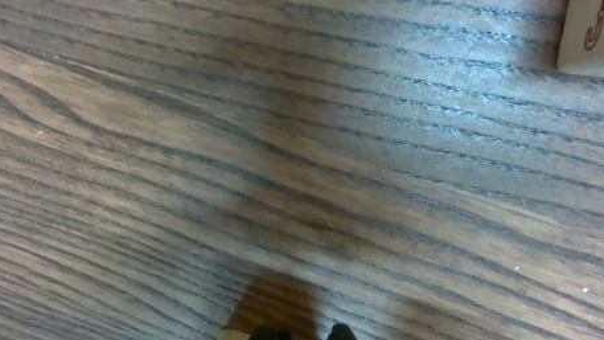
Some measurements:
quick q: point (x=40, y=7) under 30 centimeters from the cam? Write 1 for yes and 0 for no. 1
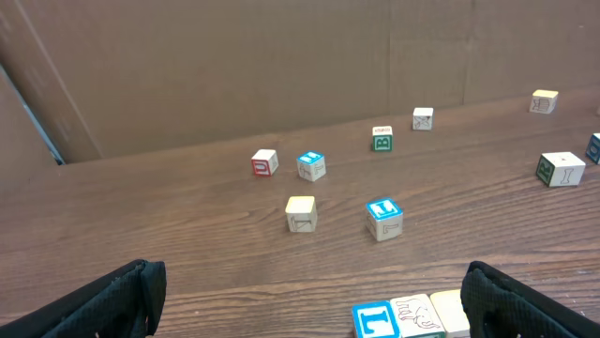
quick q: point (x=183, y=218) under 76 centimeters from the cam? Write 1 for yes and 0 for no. 1
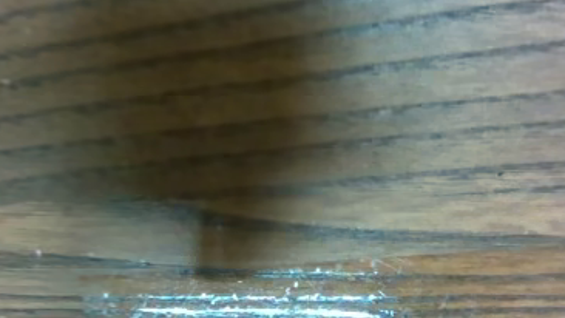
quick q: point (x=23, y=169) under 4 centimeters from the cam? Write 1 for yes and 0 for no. 0
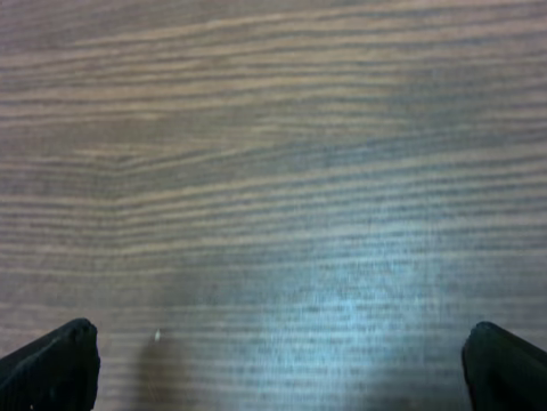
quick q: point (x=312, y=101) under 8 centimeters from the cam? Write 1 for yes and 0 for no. 0
